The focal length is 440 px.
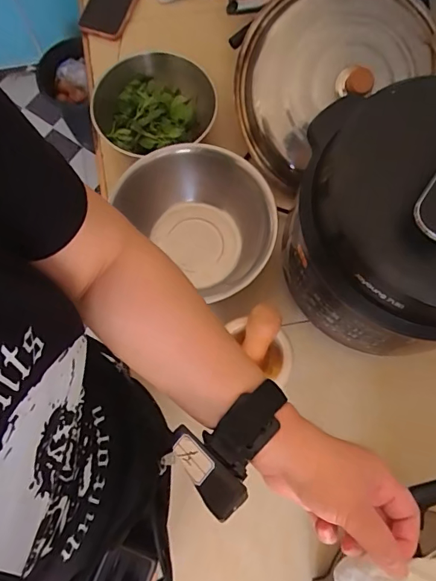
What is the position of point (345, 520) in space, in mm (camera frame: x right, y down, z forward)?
(87, 156, 302)

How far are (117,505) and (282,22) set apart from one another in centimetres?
65.4

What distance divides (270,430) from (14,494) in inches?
6.51

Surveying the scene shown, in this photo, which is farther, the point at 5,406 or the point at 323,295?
the point at 323,295

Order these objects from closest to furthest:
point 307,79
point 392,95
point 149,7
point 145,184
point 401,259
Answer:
point 401,259 → point 392,95 → point 307,79 → point 145,184 → point 149,7

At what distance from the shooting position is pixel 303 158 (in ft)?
2.259

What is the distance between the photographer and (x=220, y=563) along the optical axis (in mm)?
551

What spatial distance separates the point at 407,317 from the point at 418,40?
0.463 m

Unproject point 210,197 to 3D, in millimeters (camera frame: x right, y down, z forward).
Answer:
(-11, -141, 671)

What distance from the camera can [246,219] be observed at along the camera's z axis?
26.35 inches

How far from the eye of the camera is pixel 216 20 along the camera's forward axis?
0.759 metres

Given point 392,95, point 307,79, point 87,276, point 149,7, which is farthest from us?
point 149,7

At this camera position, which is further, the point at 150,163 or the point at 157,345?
the point at 150,163

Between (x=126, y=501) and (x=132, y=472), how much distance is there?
0.078ft

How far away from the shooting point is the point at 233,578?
1.795ft

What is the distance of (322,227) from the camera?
18.19 inches

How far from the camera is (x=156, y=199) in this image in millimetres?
676

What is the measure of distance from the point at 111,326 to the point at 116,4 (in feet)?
2.402

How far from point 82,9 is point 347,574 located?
3.018 feet

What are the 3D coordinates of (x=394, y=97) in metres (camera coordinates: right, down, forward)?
(0.181, -0.198, 0.450)

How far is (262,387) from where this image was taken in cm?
33.1

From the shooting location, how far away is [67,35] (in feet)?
3.983

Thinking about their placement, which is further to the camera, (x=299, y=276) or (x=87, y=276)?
(x=299, y=276)
